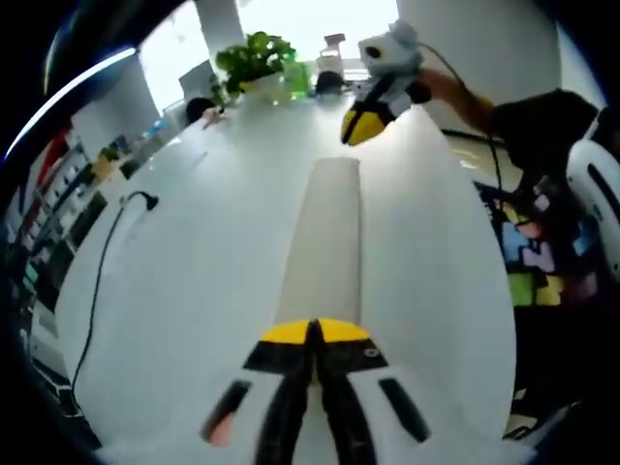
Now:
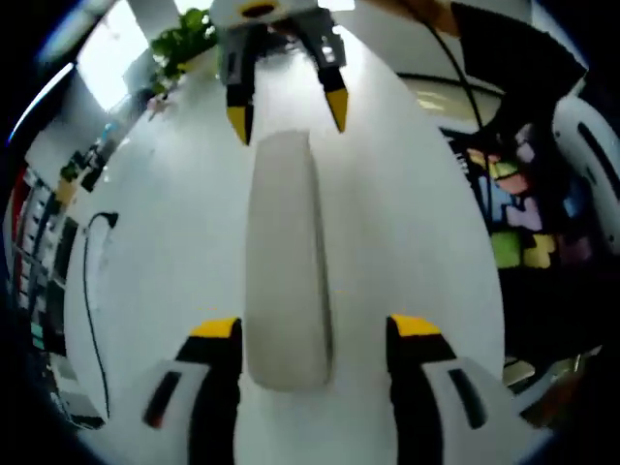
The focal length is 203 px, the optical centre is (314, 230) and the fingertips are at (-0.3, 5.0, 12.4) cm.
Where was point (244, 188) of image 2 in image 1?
[292, 203]
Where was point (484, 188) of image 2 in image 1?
[505, 232]
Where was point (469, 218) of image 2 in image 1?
[491, 264]
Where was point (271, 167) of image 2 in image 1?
[324, 185]
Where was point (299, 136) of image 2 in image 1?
[352, 163]
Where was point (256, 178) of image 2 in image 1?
[309, 192]
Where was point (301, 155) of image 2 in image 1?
[353, 179]
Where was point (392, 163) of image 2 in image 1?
[429, 202]
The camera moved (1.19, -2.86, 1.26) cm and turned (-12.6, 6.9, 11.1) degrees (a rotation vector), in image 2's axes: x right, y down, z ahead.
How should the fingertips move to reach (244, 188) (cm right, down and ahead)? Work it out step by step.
In image 1: (292, 203)
Lens distortion: too large to triangulate
Depth by eye ≈ 21.2 cm
Right of the camera ≈ -7.8 cm
Down from the camera ≈ -4.7 cm
Offset = (right, down, depth) − fingertips = (-7.8, -4.7, 21.2) − (-0.3, 5.0, 12.4) = (-7.5, -9.7, 8.8) cm
Between the fingers? no
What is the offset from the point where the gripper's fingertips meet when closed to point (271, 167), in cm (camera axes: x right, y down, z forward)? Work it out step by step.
In image 1: (324, 185)
Lens distortion: too large to triangulate
Depth by eye ≈ 18.1 cm
Right of the camera ≈ -4.1 cm
Down from the camera ≈ -6.0 cm
Offset = (right, down, depth) − fingertips = (-4.1, -6.0, 18.1) − (-0.3, 5.0, 12.4) = (-3.8, -11.0, 5.7) cm
Between the fingers? no
